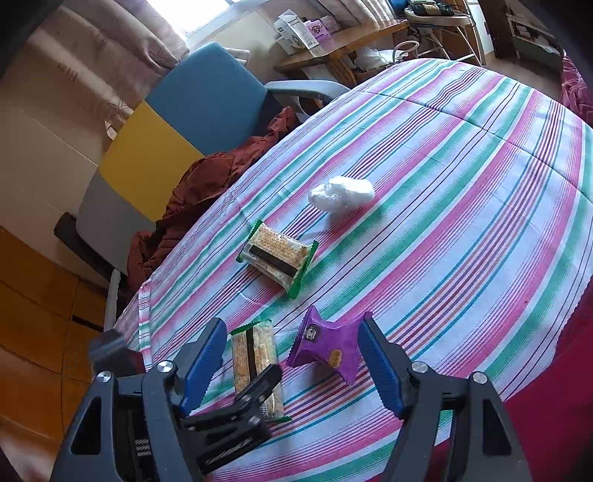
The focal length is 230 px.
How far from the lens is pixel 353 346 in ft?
0.52

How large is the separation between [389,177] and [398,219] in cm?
6.1

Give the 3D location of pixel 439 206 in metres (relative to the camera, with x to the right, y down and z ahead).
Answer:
(0.143, -0.051, 0.183)

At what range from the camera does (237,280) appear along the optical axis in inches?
11.78

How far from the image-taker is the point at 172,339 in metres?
0.33

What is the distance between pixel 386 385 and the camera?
0.248 feet

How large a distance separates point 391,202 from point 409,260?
6.9 centimetres

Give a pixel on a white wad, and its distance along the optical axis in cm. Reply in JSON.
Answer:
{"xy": [341, 193], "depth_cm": 21.8}

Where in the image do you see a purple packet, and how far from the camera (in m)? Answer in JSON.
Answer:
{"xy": [326, 349], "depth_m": 0.158}

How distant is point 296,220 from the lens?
11.25 inches

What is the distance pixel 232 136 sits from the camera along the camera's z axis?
800 millimetres

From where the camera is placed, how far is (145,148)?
28.20 inches

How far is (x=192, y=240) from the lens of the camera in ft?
1.39

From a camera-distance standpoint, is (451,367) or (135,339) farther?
(135,339)

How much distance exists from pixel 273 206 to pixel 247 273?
104 mm

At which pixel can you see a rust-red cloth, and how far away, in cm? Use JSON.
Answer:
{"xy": [208, 185], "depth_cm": 51.4}

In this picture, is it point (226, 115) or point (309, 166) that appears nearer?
point (309, 166)

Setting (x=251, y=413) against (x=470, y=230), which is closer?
(x=251, y=413)

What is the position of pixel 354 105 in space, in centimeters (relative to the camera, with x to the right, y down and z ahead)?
(11.5, -28.1, 33.7)

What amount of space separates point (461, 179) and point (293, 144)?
0.29 m

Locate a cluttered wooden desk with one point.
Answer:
(334, 48)
